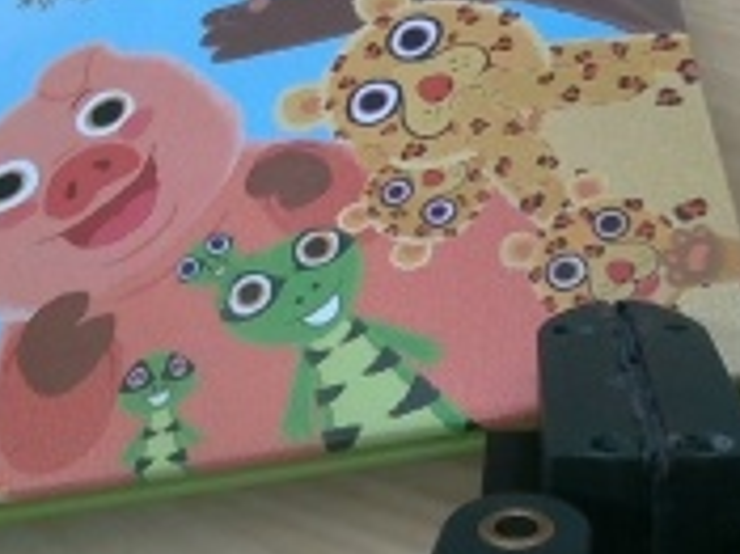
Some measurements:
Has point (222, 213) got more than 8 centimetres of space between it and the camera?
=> Yes
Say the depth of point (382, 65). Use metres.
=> 0.138 metres from the camera.
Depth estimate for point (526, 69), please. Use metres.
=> 0.127 metres.
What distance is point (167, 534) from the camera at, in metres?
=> Point (167, 534) sits about 0.135 metres away.
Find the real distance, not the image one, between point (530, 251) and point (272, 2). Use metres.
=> About 0.079 metres, straight-line.
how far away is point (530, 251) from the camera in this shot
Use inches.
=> 4.1 inches from the camera.
